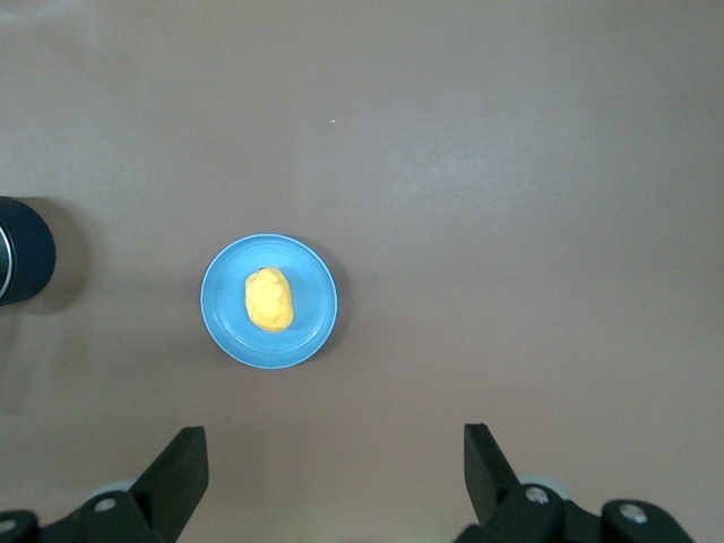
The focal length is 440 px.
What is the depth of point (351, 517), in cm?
69.6
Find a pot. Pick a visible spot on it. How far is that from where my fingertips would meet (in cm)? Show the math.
Where the fingertips would meet: at (335, 432), depth ≈ 16.4 cm
Pot: at (24, 252), depth ≈ 58.3 cm
Forward = object depth - fingertip depth = 58.3 - 16.4 = 41.9 cm
Right of the fingertips ≈ -44.7 cm
Down from the fingertips ≈ -8.7 cm
Total distance = √(forward² + right² + down²) = √(41.9² + (-44.7)² + (-8.7)²) = 61.9 cm
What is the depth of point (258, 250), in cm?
62.8
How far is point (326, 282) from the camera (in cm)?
62.5
